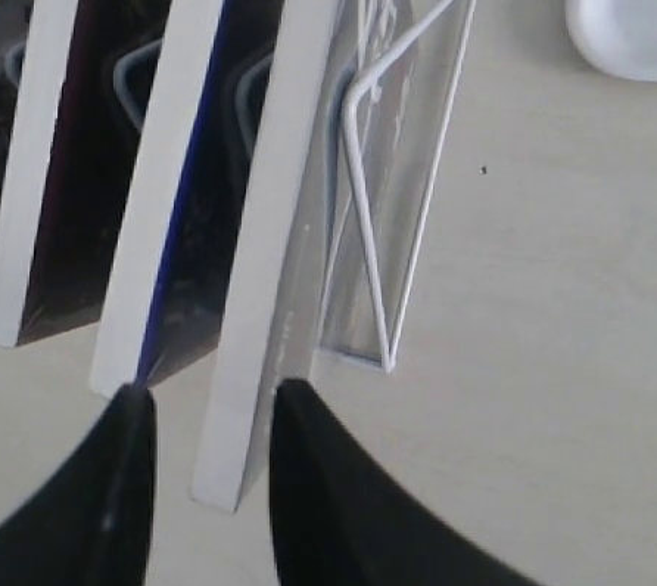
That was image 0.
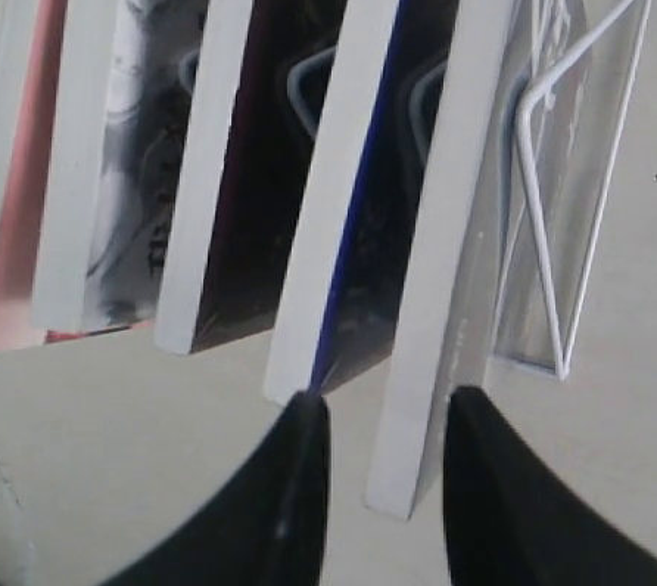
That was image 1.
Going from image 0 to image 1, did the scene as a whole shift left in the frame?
no

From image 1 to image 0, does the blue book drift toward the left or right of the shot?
left

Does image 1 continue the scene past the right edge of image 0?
no

